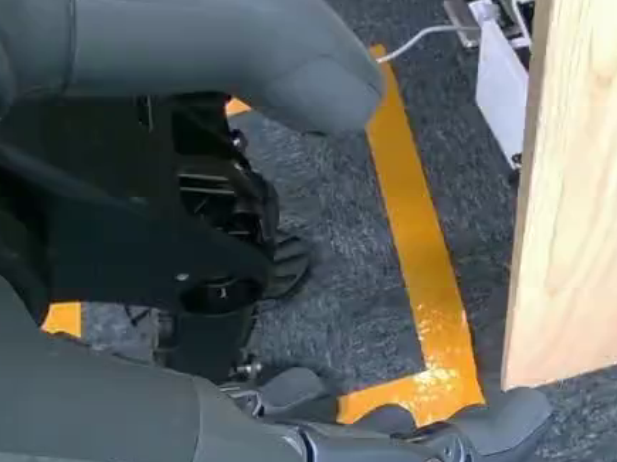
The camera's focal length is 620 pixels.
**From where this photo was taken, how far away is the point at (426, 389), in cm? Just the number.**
71.2

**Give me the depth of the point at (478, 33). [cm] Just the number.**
96.7

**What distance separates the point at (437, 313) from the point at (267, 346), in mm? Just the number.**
218

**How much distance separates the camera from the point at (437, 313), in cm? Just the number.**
75.5

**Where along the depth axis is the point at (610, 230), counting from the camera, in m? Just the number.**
0.388

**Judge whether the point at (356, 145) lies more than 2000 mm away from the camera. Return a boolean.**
False

